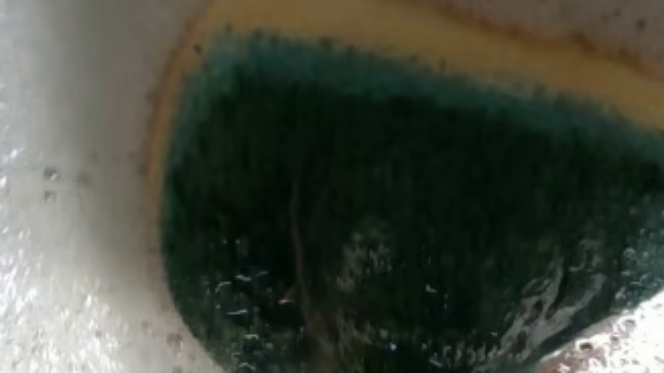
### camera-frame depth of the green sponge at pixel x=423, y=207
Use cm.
7.5 centimeters

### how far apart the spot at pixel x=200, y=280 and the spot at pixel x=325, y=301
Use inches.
0.7 inches

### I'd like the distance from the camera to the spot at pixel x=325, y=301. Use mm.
81 millimeters

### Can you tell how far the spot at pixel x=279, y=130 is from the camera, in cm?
7.6 centimeters

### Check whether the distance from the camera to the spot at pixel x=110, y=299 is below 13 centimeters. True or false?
true

